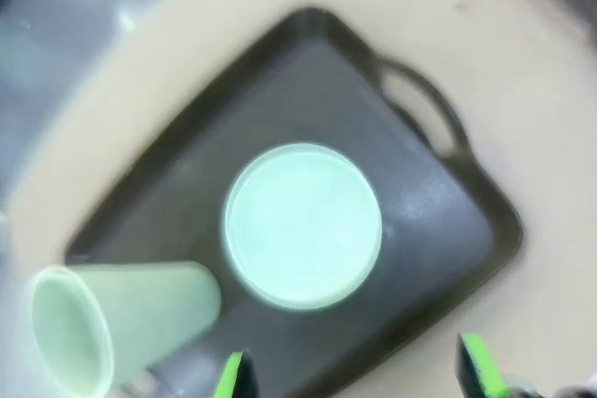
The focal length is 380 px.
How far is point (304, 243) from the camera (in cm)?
26.8
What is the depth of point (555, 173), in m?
0.283
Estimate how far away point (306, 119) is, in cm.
31.9
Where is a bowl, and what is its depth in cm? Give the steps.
Position in the image: (303, 226)
Edge pixels: (221, 226), (381, 226)
Apparent span = 381 - 221 = 160 px
True span ≈ 11.8 cm
Depth = focal length · true span / apparent span = 380 · 11.8 / 160 = 28.0 cm
